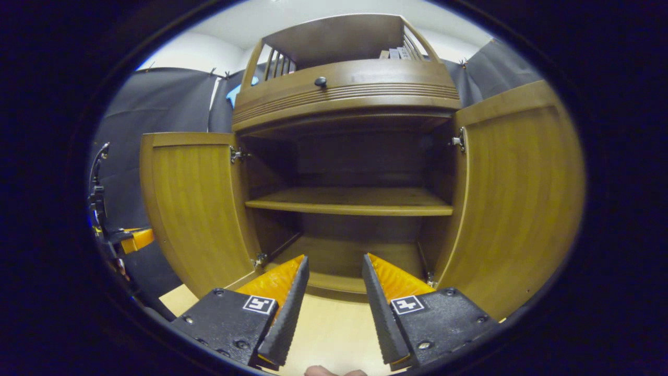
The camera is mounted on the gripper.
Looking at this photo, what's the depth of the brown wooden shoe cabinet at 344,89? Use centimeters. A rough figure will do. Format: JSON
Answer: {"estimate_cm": 28}
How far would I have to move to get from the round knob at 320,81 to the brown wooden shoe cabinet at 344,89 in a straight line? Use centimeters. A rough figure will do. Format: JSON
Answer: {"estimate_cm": 5}
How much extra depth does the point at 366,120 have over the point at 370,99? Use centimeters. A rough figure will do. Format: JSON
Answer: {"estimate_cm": 8}
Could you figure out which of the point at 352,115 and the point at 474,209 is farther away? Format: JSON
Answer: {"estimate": "point at 352,115"}
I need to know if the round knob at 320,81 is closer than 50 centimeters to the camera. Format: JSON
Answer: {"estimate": true}
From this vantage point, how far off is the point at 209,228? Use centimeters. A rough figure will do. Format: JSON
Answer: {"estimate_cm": 32}
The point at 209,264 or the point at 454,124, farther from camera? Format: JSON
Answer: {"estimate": "point at 209,264"}
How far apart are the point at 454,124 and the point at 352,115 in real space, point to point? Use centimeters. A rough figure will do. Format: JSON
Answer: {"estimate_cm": 21}
